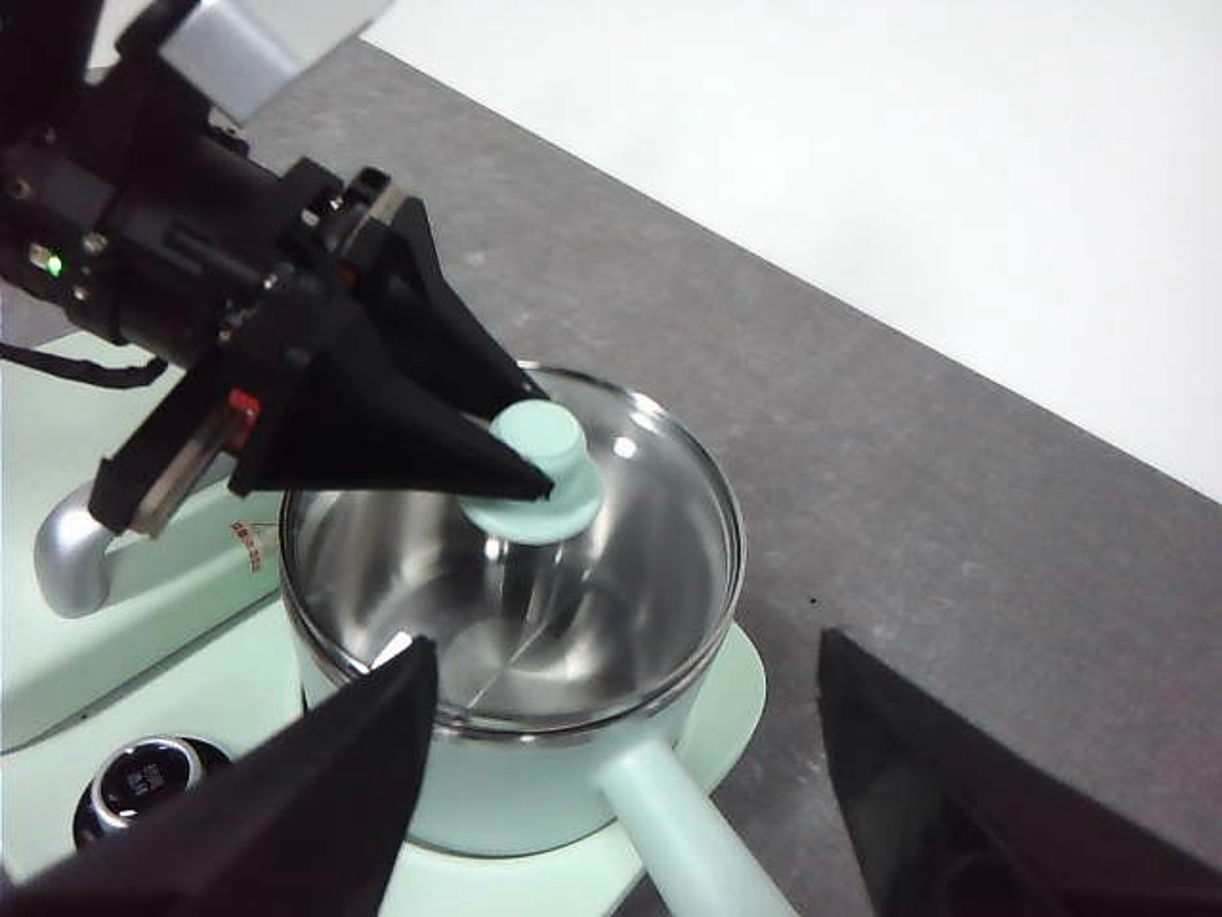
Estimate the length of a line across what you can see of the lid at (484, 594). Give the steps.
Physical size ≈ 15.5 cm
Endpoints: (336, 675), (715, 468)
Apparent size = √((715 - 336)² + (675 - 468)²) = 432 px
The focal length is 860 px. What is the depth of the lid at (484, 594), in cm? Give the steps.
Distance = focal length · physical size / apparent size = 860 · 15.5 / 432 = 30.9 cm
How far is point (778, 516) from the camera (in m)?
0.531
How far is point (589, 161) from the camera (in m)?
0.841
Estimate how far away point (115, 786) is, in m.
0.281
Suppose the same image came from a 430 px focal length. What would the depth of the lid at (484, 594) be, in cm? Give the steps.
Distance = focal length · physical size / apparent size = 430 · 15.5 / 432 = 15.4 cm
